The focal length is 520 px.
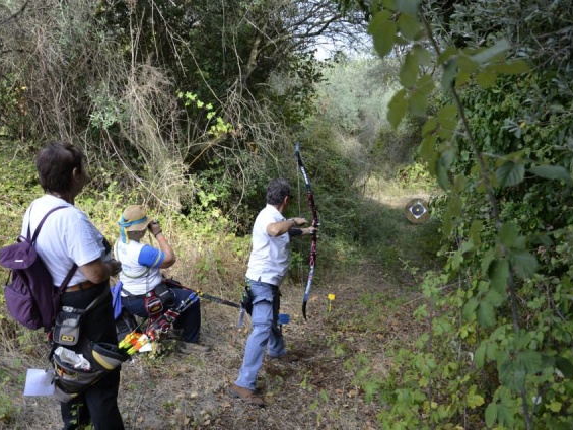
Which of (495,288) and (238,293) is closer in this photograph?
(495,288)

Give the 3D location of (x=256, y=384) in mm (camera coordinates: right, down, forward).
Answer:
(-268, 1499, 4597)

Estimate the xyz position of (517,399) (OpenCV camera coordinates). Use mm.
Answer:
(1199, 954, 2702)

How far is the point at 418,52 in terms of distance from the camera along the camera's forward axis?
137 centimetres

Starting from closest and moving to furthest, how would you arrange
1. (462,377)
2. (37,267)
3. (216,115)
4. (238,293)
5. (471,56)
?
1. (471,56)
2. (37,267)
3. (462,377)
4. (238,293)
5. (216,115)

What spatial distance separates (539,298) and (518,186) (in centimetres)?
158

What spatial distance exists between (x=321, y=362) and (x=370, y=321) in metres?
1.42

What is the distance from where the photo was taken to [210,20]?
27.4 ft

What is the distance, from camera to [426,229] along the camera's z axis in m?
11.2

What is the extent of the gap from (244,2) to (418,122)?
7929mm

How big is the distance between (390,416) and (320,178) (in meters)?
7.84

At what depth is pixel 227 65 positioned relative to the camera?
8616mm

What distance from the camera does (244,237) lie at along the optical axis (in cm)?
852

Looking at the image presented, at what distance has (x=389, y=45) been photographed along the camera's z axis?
1321 millimetres

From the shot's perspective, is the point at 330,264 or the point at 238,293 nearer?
the point at 238,293

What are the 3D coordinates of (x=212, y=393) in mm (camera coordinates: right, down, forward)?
(-640, 1548, 4507)

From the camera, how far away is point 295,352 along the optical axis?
5.61m

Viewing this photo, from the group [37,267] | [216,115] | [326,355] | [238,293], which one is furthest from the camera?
[216,115]

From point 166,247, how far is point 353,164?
793 centimetres

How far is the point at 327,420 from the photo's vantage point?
416cm

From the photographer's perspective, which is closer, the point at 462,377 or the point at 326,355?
the point at 462,377

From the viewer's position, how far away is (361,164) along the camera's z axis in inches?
498

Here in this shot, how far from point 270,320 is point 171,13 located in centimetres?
581
